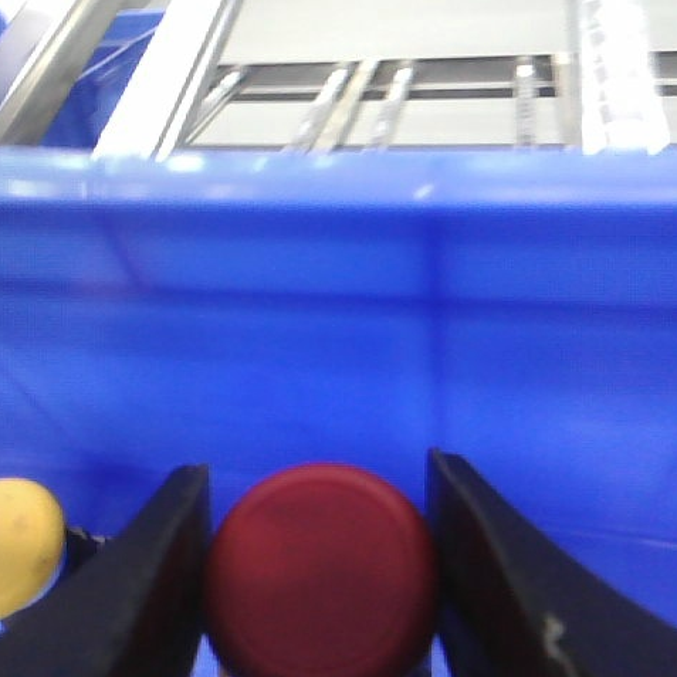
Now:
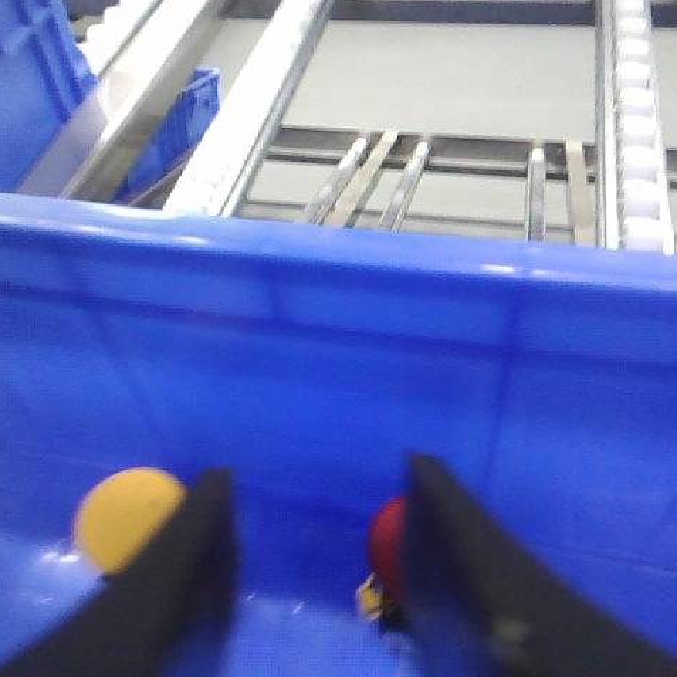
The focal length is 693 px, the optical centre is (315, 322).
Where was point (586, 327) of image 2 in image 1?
[530, 262]
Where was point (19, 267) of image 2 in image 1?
out of view
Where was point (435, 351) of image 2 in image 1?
[343, 309]
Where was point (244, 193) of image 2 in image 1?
[184, 137]
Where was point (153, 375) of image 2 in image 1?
[26, 362]
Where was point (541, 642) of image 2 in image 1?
on the gripper
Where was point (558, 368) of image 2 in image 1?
[502, 319]
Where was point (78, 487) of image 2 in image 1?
out of view
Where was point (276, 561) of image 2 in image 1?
hidden
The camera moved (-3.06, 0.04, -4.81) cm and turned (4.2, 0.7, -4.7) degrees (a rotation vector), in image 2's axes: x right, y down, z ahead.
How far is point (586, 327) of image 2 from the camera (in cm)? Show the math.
Same point in image 1: (530, 262)
Lens distortion: small
Corrected for the turn = (530, 262) rotated by (-4.2, -0.7, 4.7) degrees = (522, 330)
Shift in x = 522 - 586 = -64 px
Pixels from centre = 522 - 315 = 207 px
Depth = (focal length * move right - pixels from centre * move ahead) / shift = (693 * (-3.06) - 207 * (-4.81)) / (-64) = (-2120.58 - (-995.67)) / (-64) = -1124.91 / (-64) = 17.6 cm
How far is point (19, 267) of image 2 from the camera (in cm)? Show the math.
Same point in image 1: out of view, so can't triangulate
Depth ~ 22.1 cm
